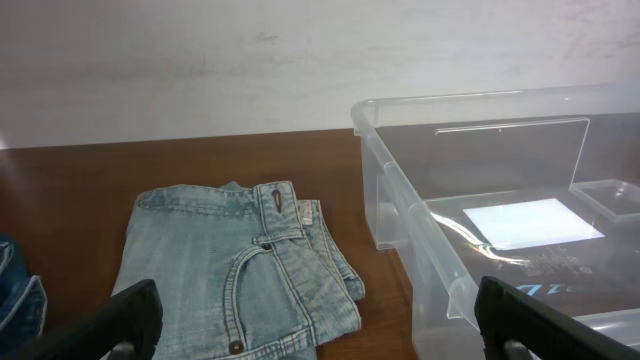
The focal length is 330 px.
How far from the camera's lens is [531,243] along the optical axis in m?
0.339

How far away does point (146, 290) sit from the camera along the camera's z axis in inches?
3.47

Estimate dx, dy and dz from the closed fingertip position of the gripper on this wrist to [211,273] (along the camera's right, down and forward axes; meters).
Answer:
(-0.095, 0.047, 0.189)

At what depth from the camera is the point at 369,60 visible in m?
0.565

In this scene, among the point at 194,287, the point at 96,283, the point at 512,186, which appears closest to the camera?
the point at 194,287

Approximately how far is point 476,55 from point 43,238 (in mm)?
698

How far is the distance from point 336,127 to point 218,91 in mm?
225

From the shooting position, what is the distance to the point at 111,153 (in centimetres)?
56.5

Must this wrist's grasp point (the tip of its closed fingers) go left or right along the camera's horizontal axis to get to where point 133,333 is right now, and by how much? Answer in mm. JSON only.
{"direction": "left", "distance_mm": 47}

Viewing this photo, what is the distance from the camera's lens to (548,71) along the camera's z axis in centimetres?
59.9

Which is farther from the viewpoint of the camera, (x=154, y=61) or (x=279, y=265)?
(x=154, y=61)

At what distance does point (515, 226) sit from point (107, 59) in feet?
2.118

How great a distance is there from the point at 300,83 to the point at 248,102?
100 millimetres

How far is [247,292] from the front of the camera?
27.1 cm

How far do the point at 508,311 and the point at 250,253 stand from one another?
0.833ft

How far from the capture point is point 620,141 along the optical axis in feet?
1.311

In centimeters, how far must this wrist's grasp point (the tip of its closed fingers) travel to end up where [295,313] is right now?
16.3

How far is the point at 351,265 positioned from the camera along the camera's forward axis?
0.333 meters

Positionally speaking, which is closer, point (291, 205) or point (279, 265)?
point (279, 265)

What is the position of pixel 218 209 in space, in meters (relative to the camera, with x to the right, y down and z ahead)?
(-0.111, 0.031, 0.352)

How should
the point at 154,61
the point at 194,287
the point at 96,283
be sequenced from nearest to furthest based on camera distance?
the point at 194,287 < the point at 96,283 < the point at 154,61

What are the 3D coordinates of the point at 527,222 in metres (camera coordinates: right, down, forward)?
(0.235, 0.047, 0.366)

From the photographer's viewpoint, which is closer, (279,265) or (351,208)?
(279,265)

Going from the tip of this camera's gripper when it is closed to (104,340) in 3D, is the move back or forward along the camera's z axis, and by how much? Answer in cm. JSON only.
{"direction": "back", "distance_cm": 2.4}

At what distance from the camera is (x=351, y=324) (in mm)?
239

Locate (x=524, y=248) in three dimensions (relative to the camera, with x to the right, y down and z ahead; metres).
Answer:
(0.211, 0.070, 0.334)

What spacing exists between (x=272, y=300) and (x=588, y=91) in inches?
15.92
